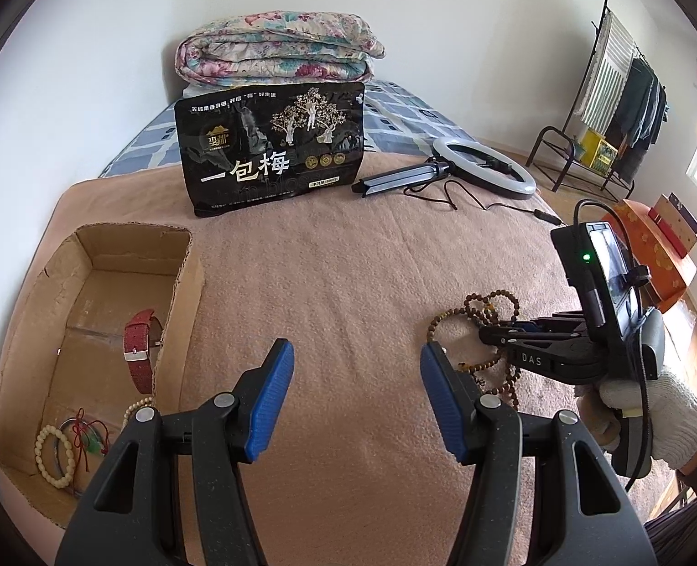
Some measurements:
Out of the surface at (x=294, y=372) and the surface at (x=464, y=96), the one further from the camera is the surface at (x=464, y=96).
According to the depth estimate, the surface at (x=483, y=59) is 1161 millimeters from the camera.
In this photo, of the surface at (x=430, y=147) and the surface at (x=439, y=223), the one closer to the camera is the surface at (x=439, y=223).
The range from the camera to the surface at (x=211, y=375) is 197 millimeters.
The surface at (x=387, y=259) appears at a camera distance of 308 millimeters.
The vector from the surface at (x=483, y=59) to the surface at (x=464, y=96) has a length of 304 millimeters.
